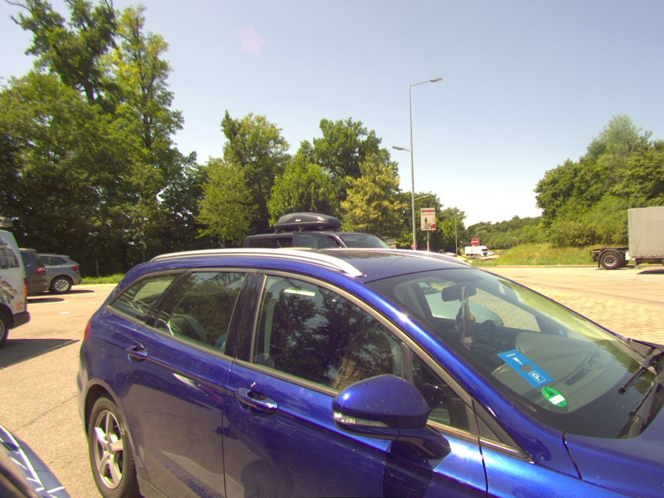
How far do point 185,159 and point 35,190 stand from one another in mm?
20752

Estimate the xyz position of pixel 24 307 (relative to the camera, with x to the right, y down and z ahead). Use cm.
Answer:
(-529, 97, 740)

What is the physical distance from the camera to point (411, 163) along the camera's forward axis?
27005 mm

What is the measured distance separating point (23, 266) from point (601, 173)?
53.0 metres

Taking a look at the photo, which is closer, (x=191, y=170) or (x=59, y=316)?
(x=59, y=316)

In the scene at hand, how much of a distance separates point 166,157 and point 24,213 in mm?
13628

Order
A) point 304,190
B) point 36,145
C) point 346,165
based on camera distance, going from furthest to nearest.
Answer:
1. point 346,165
2. point 304,190
3. point 36,145

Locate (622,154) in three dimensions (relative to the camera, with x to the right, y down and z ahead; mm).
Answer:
(31035, -9799, 42777)

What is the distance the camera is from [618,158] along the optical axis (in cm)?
4201

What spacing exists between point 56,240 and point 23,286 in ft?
74.5

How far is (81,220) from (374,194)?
1736cm

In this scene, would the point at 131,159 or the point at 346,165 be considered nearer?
the point at 131,159

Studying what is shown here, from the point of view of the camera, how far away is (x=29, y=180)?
2636 centimetres

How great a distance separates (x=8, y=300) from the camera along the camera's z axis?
22.9 feet

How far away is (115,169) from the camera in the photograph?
91.5 feet

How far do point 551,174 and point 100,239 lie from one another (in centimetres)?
4540

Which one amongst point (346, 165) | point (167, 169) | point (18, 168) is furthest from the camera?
point (346, 165)

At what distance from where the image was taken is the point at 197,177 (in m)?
42.6

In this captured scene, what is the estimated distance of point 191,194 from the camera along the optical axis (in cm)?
3867

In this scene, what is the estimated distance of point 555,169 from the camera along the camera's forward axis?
160 ft

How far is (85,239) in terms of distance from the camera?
89.7ft

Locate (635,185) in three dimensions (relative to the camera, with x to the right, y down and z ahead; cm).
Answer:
(2707, -547, 3561)

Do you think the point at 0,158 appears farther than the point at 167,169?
No
